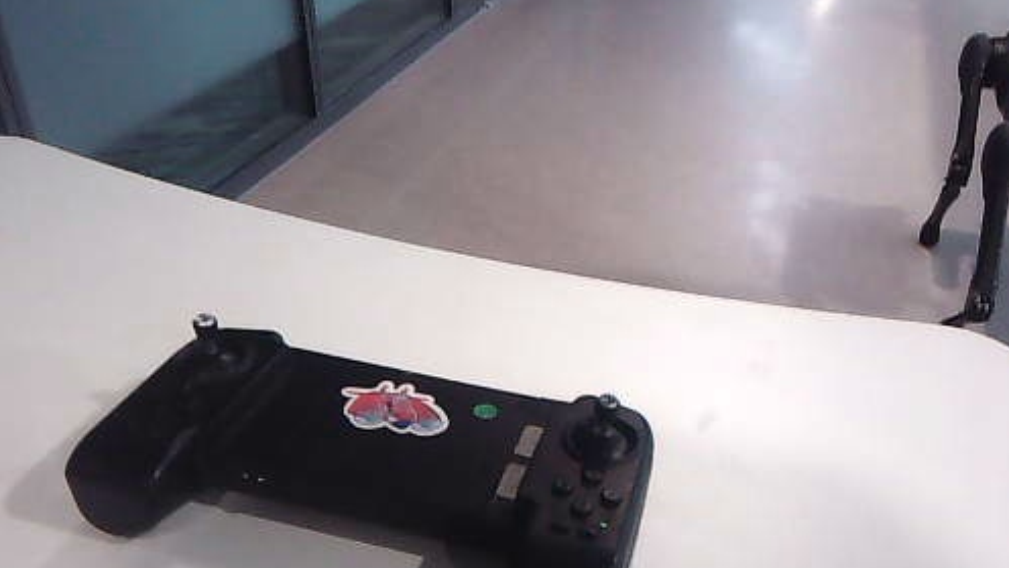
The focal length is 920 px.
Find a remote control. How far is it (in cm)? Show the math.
Location: (525, 477)
Edge pixels: (121, 403), (635, 534)
Size in the image = √((635 - 121)² + (534 - 403)²) = 530 px
Real size ≈ 21.4 cm
Distance = focal length × real size / size in the image = 920 × 21.4 / 530 = 37.1 cm
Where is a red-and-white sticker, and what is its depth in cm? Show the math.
Location: (403, 410)
Edge pixels: (347, 401), (446, 414)
Size in the image = √((446 - 347)² + (414 - 401)²) = 100 px
Real size ≈ 4.3 cm
Distance = focal length × real size / size in the image = 920 × 4.3 / 100 = 39.6 cm
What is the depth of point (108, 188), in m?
0.589
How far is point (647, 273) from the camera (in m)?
1.882
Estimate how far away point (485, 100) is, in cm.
259.4
